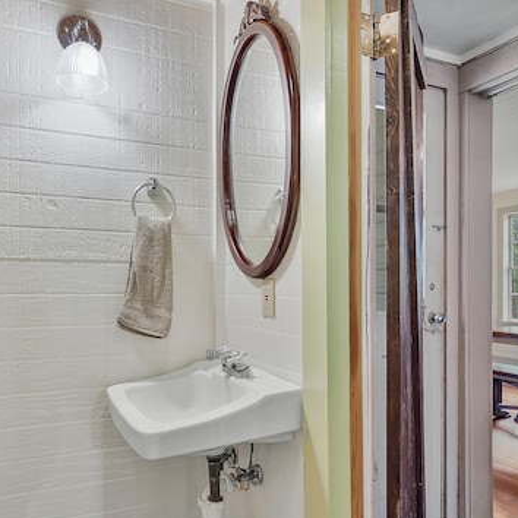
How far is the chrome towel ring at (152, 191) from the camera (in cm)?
171.7
